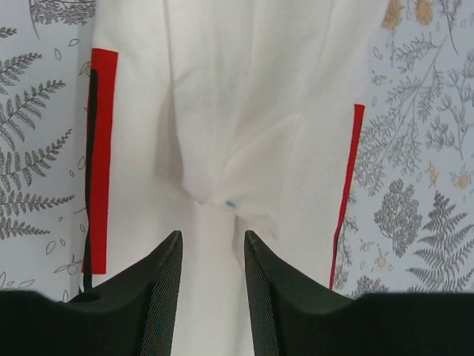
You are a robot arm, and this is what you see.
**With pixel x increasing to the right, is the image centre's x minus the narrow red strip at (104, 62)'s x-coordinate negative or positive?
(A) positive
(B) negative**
A

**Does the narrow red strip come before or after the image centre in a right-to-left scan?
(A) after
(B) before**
A

